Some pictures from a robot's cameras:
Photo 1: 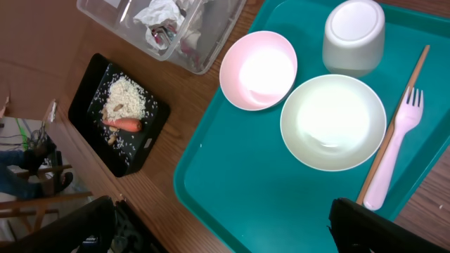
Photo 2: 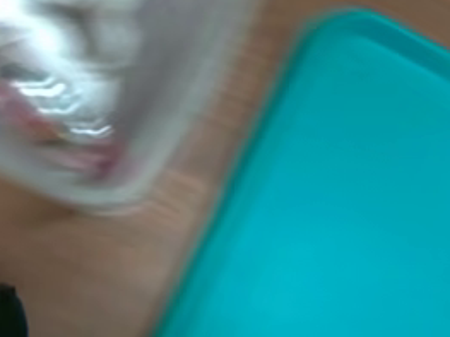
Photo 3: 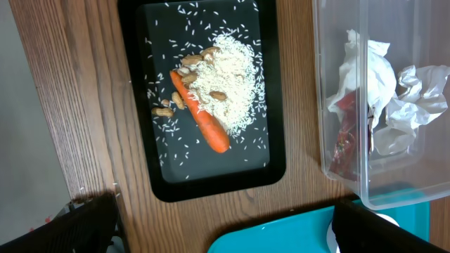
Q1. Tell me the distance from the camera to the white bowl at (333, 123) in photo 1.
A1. approximately 31.1 cm

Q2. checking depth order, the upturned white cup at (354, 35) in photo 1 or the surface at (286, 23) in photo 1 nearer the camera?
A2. the upturned white cup at (354, 35) in photo 1

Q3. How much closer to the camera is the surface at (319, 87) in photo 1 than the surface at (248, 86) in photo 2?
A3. 6.9 cm

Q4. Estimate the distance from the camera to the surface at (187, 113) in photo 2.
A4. approximately 35.1 cm

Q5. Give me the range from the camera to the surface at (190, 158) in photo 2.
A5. approximately 35.1 cm

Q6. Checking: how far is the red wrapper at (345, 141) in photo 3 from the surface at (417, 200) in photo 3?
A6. approximately 10.7 cm

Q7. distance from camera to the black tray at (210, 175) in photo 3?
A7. approximately 34.5 cm

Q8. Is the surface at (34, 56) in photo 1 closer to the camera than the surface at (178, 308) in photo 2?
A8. no

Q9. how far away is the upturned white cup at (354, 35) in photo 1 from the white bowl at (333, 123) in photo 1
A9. approximately 11.6 cm

